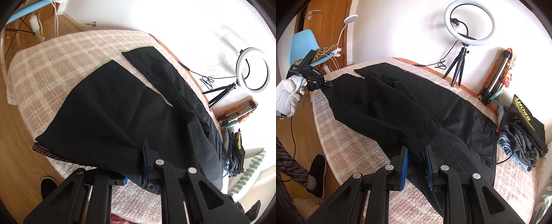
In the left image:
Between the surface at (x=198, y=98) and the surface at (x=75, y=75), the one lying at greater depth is the surface at (x=198, y=98).
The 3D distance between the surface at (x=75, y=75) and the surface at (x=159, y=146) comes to 6.9 inches.
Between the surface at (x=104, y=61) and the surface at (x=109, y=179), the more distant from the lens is the surface at (x=104, y=61).
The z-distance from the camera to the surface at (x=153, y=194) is 5.0 inches.
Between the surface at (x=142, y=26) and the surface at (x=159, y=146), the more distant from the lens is the surface at (x=142, y=26).
